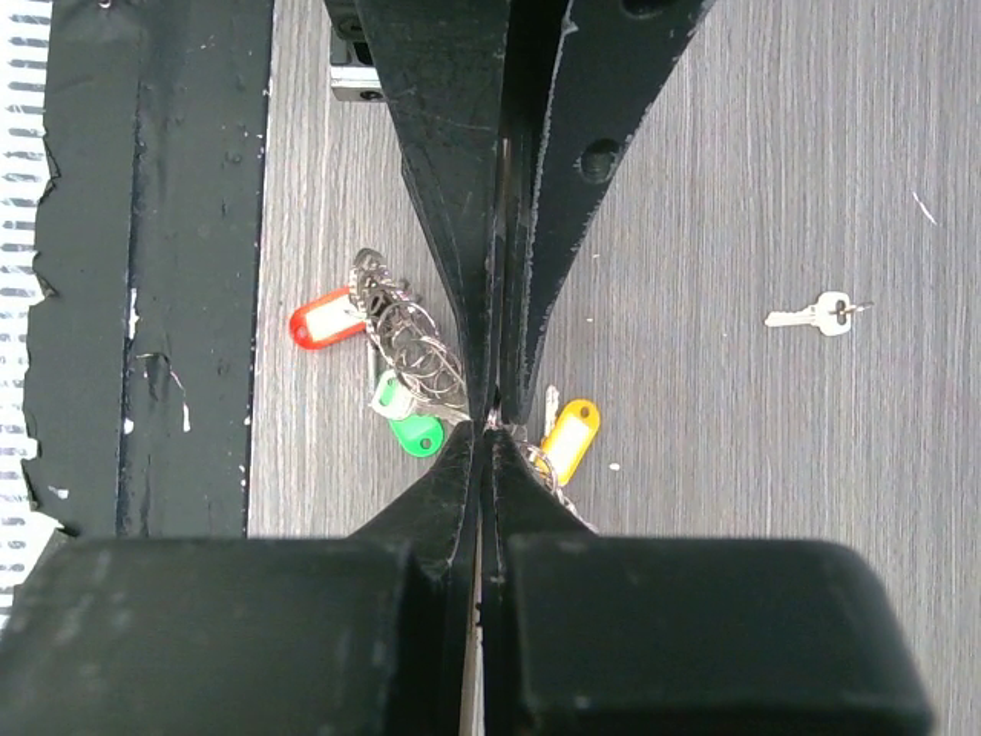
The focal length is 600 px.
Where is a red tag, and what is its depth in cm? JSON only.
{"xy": [322, 322], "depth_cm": 30.0}
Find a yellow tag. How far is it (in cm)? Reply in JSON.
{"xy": [577, 425], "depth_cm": 31.1}
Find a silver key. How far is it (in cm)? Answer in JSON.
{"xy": [833, 310], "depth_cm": 33.8}
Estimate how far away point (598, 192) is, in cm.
11.6
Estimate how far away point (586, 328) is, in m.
0.321
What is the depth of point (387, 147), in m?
0.308
